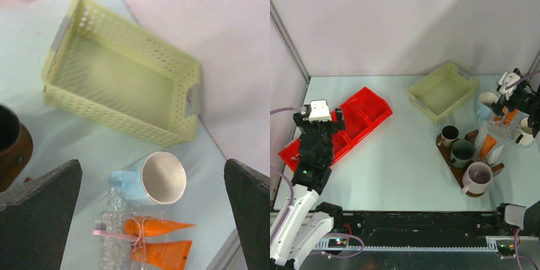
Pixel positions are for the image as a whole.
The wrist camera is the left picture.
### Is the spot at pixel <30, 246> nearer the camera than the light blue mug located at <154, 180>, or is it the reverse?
spot at pixel <30, 246>

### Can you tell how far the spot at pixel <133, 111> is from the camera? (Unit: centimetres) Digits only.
52

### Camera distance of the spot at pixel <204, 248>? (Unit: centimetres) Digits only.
49

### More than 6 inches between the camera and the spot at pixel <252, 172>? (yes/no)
no

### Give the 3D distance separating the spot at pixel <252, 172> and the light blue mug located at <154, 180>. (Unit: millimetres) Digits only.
308

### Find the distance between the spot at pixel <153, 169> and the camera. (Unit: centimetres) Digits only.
40

